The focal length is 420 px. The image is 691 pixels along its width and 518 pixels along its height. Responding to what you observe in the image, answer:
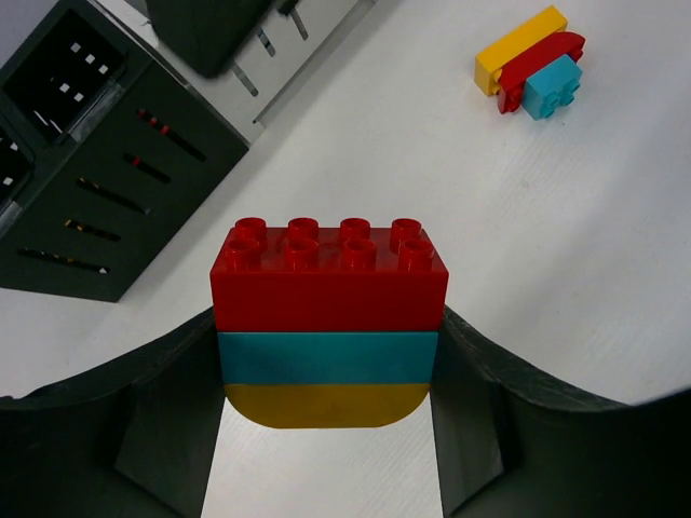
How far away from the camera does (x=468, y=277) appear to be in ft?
1.009

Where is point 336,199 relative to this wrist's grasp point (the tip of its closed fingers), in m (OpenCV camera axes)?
(0.002, -0.071, 0.198)

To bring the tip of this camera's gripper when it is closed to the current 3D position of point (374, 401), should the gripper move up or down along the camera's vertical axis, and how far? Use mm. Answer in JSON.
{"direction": "down", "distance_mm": 26}

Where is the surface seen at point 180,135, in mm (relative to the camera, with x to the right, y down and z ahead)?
(-119, -96, 311)

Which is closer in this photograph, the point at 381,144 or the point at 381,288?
the point at 381,288

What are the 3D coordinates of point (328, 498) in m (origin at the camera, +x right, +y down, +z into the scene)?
(-0.009, 0.169, 0.303)

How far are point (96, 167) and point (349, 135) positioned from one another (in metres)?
0.191

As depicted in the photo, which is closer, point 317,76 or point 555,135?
point 555,135

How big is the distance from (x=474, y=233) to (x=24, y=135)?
315 millimetres

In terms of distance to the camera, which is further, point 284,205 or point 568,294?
point 284,205

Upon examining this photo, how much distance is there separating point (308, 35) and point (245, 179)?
0.130m

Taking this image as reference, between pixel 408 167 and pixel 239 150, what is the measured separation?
0.148 meters

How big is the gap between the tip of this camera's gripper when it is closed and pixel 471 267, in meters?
0.189

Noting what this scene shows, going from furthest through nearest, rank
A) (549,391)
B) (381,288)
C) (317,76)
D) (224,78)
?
(317,76) → (224,78) → (381,288) → (549,391)

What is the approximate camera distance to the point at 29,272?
0.962 ft

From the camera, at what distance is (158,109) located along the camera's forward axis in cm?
28.3

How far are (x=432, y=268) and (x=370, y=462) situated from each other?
234 millimetres

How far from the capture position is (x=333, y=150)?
1.170ft

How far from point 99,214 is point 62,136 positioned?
61mm

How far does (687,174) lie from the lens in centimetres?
28.2

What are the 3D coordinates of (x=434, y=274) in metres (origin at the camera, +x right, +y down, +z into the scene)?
(0.025, 0.002, 0.111)

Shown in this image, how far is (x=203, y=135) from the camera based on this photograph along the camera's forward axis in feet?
1.072

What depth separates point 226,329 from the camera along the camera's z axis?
116 mm

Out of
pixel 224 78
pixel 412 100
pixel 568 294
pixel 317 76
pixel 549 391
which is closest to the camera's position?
pixel 549 391

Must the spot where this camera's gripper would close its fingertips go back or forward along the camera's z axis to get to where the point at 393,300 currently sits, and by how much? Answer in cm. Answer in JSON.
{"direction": "back", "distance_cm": 3.5}

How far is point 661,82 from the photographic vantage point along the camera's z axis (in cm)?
29.8

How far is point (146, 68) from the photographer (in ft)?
0.848
